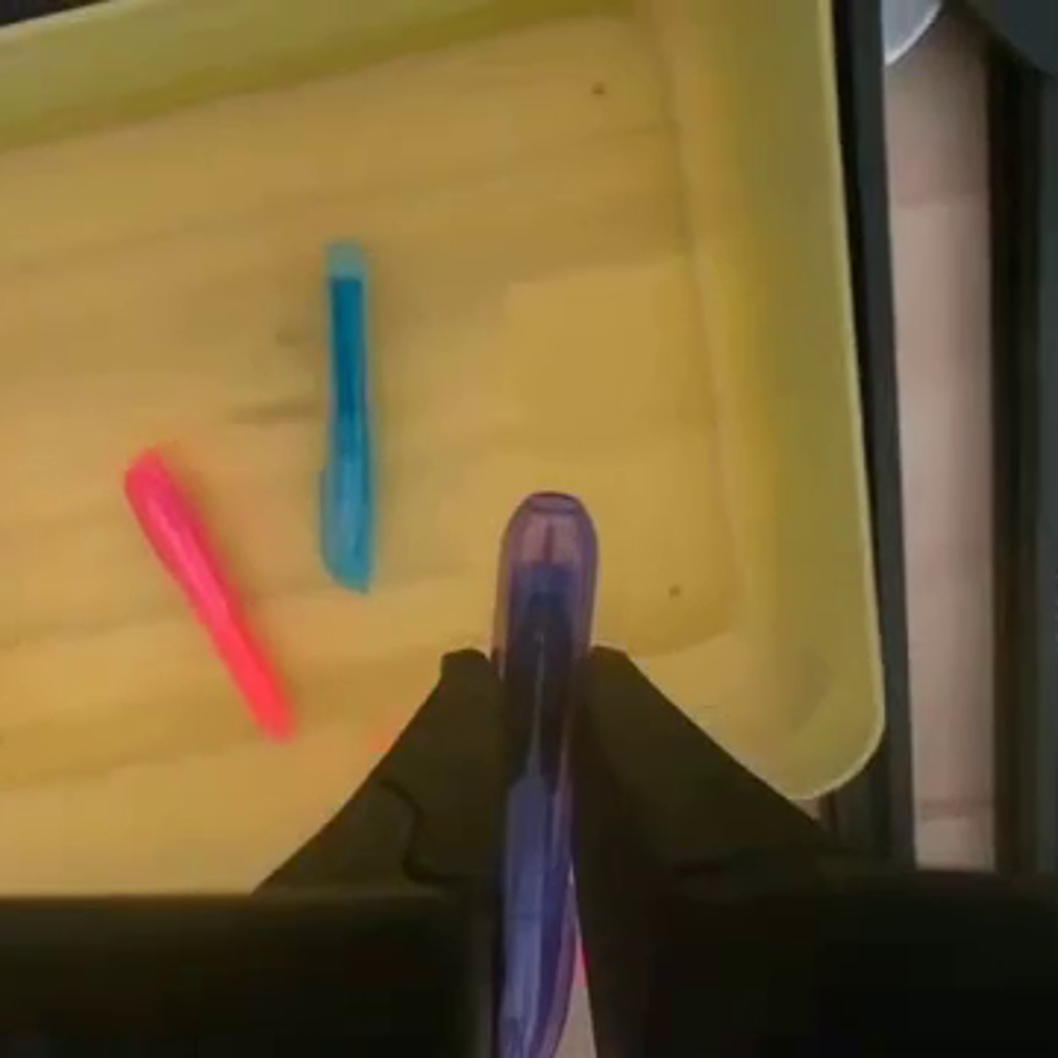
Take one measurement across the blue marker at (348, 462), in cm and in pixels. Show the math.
True span: about 8.8 cm
Opposite edges: (348, 242), (348, 586)
Span in the image = 586 - 242 = 344 px
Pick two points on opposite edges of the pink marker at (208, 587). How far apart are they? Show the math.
True span: about 8.8 cm
Opposite edges: (136, 457), (289, 732)
Span in the image = sqrt((289 - 136)^2 + (732 - 457)^2) = 315 px
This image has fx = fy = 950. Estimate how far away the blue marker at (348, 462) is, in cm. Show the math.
Distance from the camera = focal length * true span / span in the image = 950 * 8.8 / 344 = 24.3 cm
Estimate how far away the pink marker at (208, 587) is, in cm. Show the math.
Distance from the camera = focal length * true span / span in the image = 950 * 8.8 / 315 = 26.5 cm
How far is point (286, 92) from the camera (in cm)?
22.7
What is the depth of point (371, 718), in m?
0.280
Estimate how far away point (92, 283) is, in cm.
24.0
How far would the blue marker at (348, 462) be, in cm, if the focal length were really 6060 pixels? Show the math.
Distance from the camera = focal length * true span / span in the image = 6060 * 8.8 / 344 = 155.0 cm
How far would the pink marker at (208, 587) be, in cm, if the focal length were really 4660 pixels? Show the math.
Distance from the camera = focal length * true span / span in the image = 4660 * 8.8 / 315 = 130.2 cm
